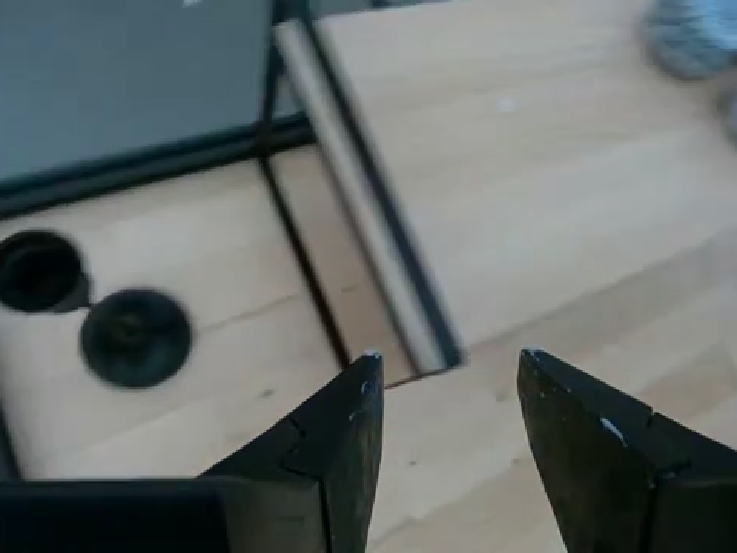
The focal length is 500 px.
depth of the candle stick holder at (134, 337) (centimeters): 33.7
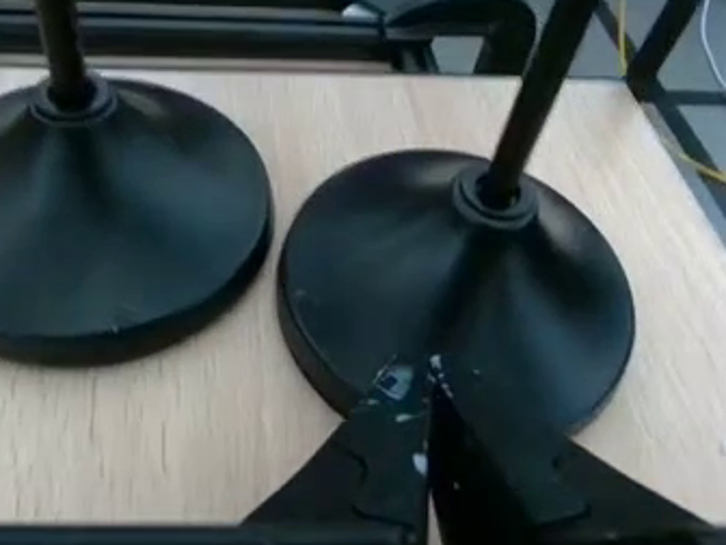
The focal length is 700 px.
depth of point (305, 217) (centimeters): 13.0
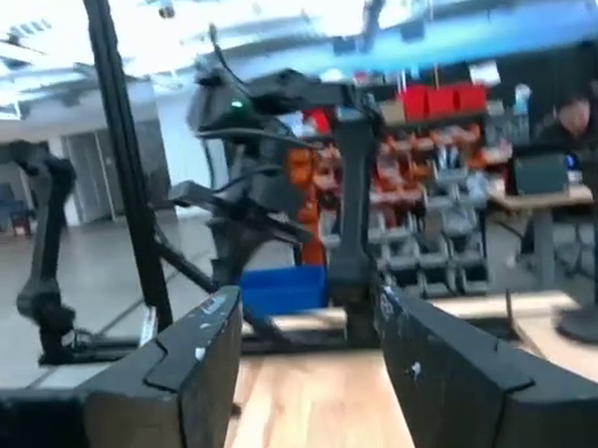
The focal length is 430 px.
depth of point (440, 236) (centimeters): 231.4
